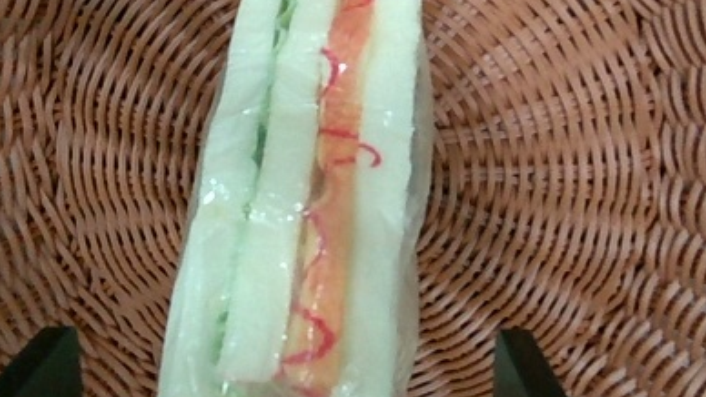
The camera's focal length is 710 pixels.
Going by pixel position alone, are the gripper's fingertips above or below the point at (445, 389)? above
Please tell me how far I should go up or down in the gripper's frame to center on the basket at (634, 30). up by 6.7 cm
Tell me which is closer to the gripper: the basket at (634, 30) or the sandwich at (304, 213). sandwich
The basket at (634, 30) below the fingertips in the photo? no
